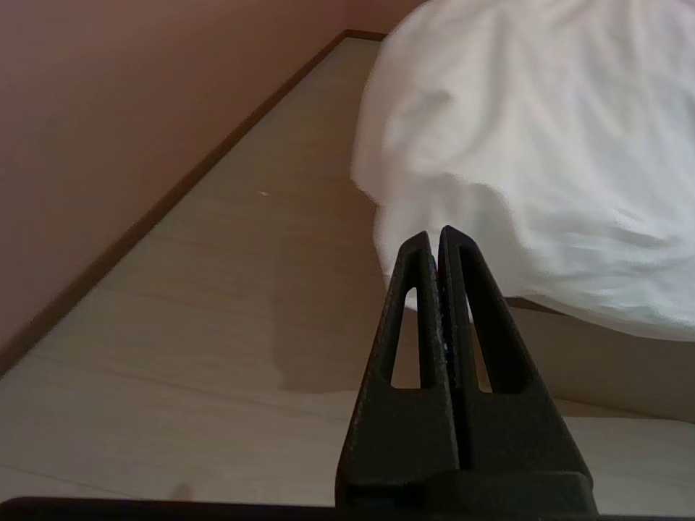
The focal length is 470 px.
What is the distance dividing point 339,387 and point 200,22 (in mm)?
1082

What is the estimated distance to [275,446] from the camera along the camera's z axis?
2.745ft

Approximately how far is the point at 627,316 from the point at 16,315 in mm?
1039

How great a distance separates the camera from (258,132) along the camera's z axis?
68.72 inches

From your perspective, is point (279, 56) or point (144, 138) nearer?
point (144, 138)

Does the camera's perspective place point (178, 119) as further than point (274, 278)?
Yes

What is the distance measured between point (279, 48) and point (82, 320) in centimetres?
130.8

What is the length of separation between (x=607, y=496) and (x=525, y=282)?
0.54 metres

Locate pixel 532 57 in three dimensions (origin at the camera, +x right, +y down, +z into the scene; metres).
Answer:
(0.199, -0.219, 0.495)

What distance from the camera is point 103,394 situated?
3.001 feet

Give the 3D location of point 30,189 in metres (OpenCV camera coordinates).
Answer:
(-0.583, -0.132, 0.937)

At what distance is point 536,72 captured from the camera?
0.48 meters

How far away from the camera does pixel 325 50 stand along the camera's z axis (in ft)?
7.92

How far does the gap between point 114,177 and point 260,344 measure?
1.738 ft

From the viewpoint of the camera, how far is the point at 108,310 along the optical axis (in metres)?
1.07

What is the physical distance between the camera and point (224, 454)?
0.82 m

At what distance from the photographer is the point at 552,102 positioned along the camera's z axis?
46.9cm

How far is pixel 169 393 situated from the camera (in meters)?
0.92

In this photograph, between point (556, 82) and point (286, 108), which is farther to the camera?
point (286, 108)

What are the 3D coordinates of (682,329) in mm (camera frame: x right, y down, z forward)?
(358, 74, 472)

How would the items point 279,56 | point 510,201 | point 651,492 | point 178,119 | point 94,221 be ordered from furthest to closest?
point 279,56 → point 178,119 → point 94,221 → point 651,492 → point 510,201

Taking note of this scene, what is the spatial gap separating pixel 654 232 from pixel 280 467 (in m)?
0.67

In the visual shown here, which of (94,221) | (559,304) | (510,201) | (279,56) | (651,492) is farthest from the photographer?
(279,56)
